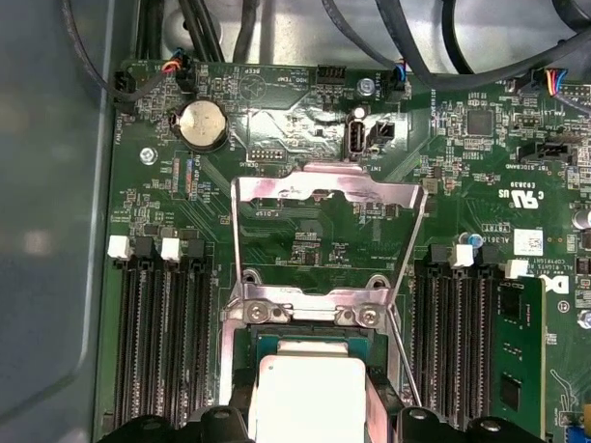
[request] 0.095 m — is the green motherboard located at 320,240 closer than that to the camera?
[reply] Nope
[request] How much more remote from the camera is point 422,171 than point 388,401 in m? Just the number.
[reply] 0.045
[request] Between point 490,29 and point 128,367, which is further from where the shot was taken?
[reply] point 490,29
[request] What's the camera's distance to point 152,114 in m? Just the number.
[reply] 0.167
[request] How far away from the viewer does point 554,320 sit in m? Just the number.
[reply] 0.167
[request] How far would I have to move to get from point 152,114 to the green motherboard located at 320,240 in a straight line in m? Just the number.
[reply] 0.092
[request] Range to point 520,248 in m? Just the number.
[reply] 0.169
